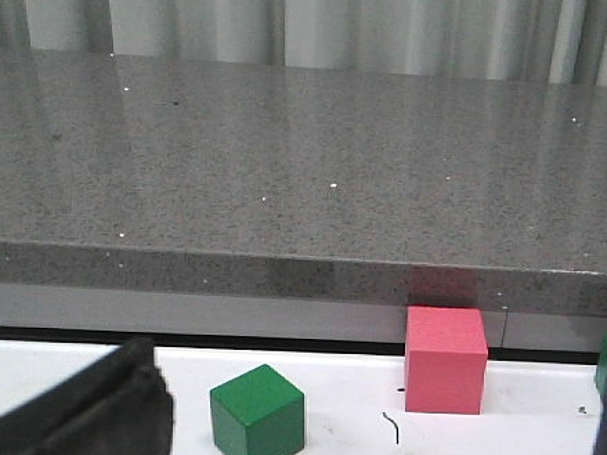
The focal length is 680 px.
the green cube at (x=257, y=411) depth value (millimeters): 454
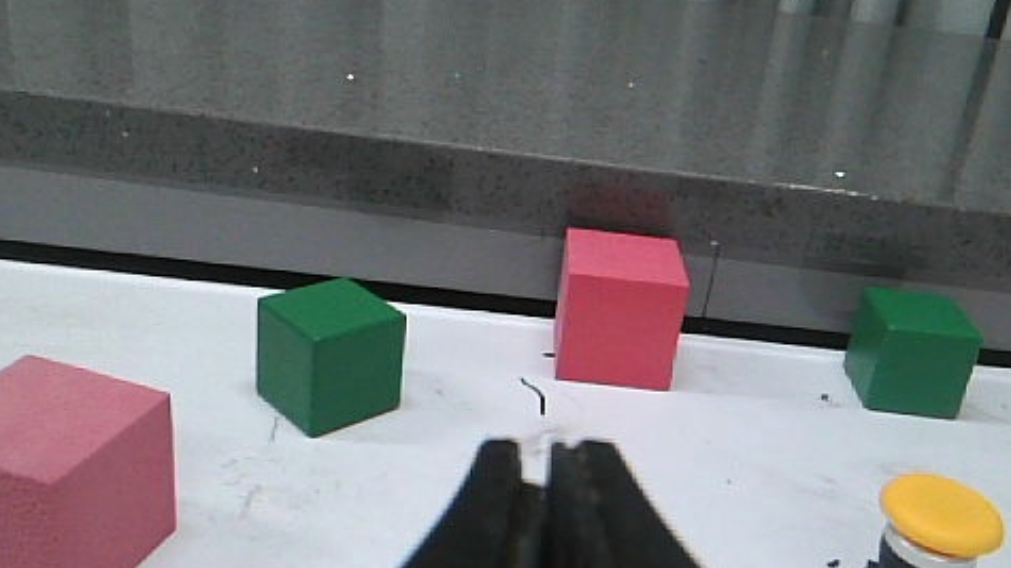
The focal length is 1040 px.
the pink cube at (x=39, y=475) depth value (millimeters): 315
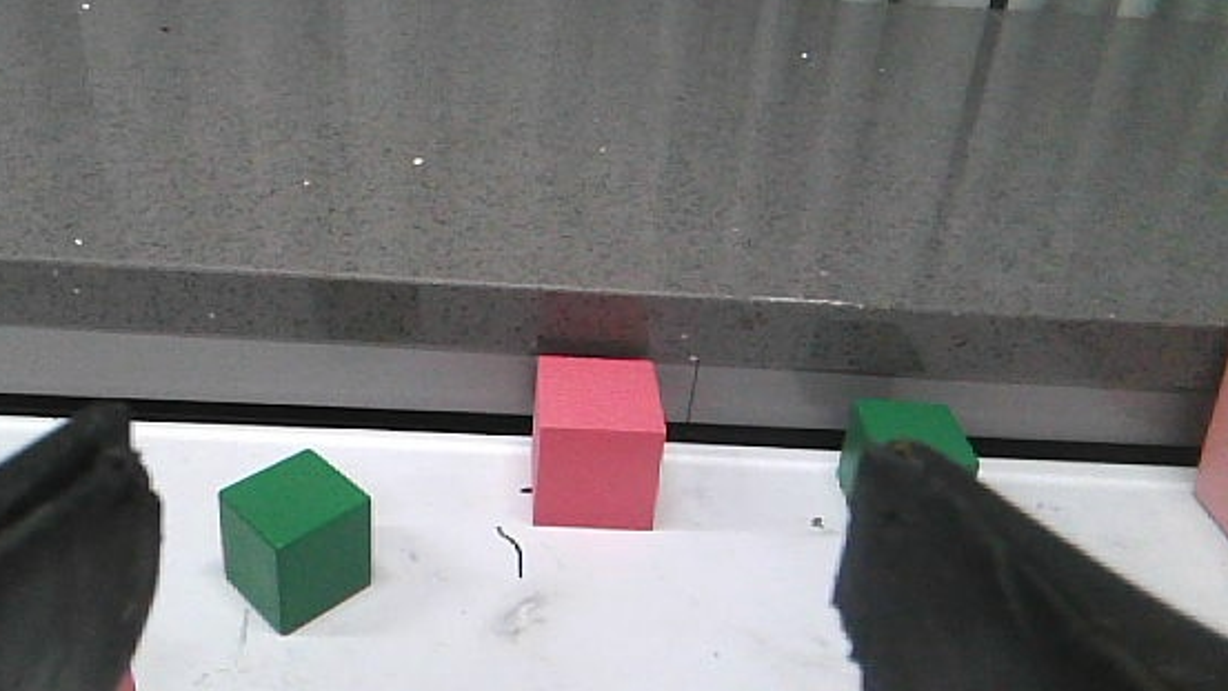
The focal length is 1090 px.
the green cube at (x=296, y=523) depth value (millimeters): 454
